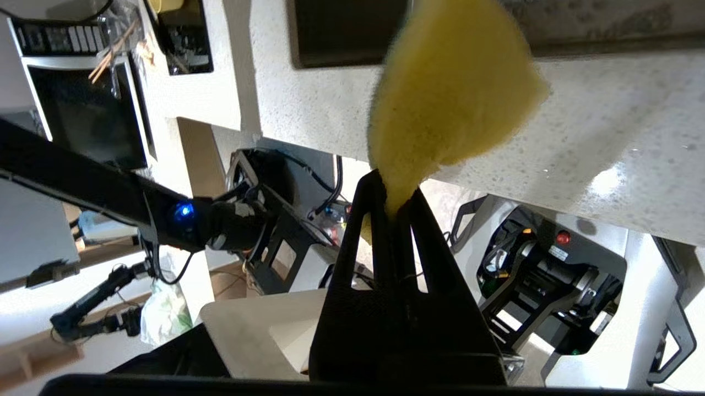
Input: what depth is point x=59, y=69 at
Report lengths in inches.
Output: 40.8 in.
Input: please estimate depth for point x=489, y=226
Report lengths in inches.
Output: 39.5 in.
Input: depth from camera for point x=54, y=91
Report lengths in inches.
Output: 41.9 in.
Input: In this image, is point x=124, y=68 over 30 in away from the camera? Answer yes or no.
Output: Yes.
Input: Depth to point x=126, y=140, please. Report lengths in inches.
Output: 48.7 in.
Input: How far away from the viewer does point x=92, y=121 sit? Report lengths in inches.
Output: 45.4 in.
Input: What's the depth to point x=329, y=223? Report lengths in inches.
Output: 77.6 in.
